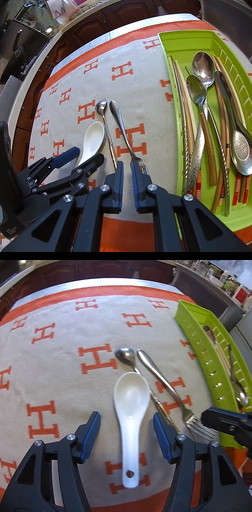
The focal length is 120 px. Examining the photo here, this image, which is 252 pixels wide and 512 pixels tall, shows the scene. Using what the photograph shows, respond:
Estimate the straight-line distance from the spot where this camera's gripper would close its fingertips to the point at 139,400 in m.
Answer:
0.019

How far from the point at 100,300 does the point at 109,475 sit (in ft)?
1.012

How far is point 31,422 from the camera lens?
0.109m

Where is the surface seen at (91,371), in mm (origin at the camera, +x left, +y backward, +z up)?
(44, -146, 18)

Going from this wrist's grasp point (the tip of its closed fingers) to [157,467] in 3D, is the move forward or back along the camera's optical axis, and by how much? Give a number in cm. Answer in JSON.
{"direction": "back", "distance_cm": 1.9}

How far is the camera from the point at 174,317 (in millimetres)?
224

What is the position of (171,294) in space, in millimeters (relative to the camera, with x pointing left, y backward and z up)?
(-154, -292, 308)

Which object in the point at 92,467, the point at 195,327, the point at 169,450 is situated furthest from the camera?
the point at 195,327

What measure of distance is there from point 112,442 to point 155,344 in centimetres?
15.4

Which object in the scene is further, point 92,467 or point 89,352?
point 89,352

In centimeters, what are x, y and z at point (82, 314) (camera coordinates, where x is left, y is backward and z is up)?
(8.3, -18.6, 13.5)

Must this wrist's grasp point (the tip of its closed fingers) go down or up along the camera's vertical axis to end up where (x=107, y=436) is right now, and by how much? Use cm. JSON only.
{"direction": "down", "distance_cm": 2.5}

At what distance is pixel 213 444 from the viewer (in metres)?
0.062

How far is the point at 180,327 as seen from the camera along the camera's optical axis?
0.700 ft

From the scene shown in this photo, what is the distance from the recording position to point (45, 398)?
12.3cm

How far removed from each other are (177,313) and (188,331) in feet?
0.188

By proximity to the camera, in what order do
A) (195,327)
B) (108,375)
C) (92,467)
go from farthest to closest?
(195,327) > (108,375) > (92,467)

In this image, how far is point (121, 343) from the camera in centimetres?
17.0

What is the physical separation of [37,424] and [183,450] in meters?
0.152

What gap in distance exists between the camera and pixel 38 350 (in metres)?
0.146

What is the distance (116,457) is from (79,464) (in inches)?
1.70

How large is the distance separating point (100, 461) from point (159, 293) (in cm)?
41.9

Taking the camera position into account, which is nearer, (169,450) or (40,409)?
(169,450)

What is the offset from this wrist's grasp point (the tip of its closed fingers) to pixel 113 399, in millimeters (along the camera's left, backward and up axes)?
(16, -5, 15)

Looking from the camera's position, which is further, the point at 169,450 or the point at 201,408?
the point at 201,408

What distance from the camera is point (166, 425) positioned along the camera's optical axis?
9.6 cm

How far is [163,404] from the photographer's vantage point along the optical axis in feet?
0.472
